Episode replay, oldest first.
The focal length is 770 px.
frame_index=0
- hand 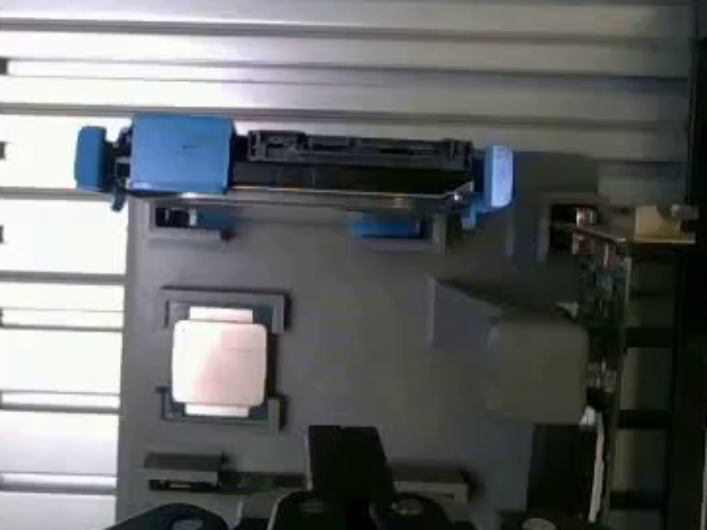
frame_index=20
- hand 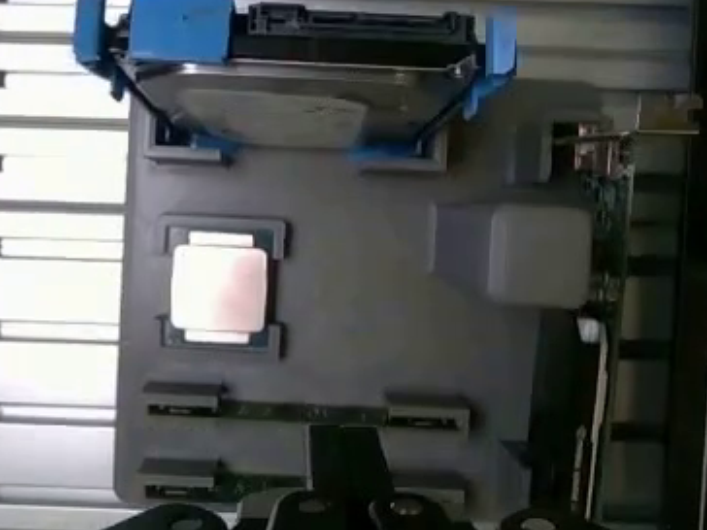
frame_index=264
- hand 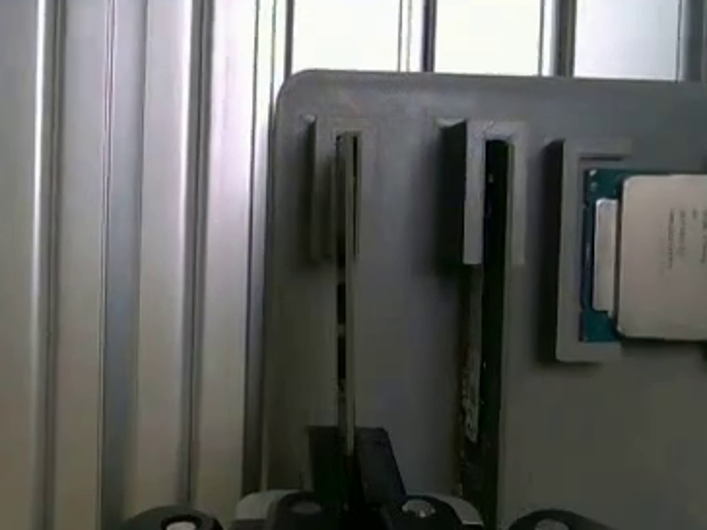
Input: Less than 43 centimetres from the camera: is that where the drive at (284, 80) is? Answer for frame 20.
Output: yes
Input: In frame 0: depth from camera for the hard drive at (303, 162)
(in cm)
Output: The hard drive at (303, 162) sits 20.5 centimetres from the camera.
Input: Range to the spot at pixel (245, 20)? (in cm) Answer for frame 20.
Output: The camera is separated from the spot at pixel (245, 20) by 20.4 centimetres.
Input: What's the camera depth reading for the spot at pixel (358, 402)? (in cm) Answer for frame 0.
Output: Looking through the camera, the spot at pixel (358, 402) is about 36.0 centimetres away.
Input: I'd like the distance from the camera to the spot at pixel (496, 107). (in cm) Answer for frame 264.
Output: Measured from the camera, the spot at pixel (496, 107) is 20.8 centimetres away.
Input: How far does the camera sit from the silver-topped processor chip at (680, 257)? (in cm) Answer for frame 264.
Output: Looking through the camera, the silver-topped processor chip at (680, 257) is about 20.1 centimetres away.
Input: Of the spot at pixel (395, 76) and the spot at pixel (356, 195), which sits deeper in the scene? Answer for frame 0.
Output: From the camera's viewpoint, the farther of the spot at pixel (395, 76) and the spot at pixel (356, 195) is the spot at pixel (395, 76).
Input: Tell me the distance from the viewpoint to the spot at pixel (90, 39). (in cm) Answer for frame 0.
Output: The depth of the spot at pixel (90, 39) is 35.0 centimetres.
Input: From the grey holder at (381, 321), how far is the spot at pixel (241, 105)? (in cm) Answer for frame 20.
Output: The segment joining the grey holder at (381, 321) and the spot at pixel (241, 105) has a length of 14.4 centimetres.
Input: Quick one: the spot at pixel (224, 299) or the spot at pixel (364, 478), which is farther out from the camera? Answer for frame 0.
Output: Between the spot at pixel (224, 299) and the spot at pixel (364, 478), the one that lies farther from the camera is the spot at pixel (224, 299).
